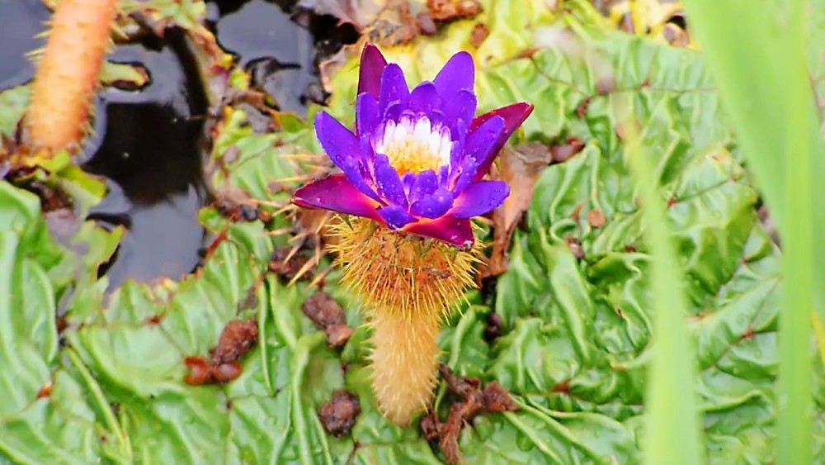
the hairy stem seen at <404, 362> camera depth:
22.7cm
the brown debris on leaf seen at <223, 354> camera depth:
24.9cm
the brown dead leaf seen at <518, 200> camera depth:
26.7cm
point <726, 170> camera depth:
25.8cm
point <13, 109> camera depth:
27.8cm
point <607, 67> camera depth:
28.1cm
